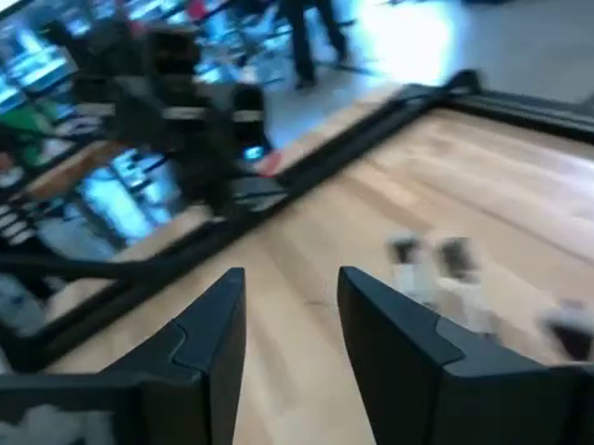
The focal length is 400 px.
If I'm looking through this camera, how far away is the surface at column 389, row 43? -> approximately 337.9cm
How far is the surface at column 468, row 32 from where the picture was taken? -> approximately 293.0cm
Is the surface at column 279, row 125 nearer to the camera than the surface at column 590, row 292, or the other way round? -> the surface at column 590, row 292
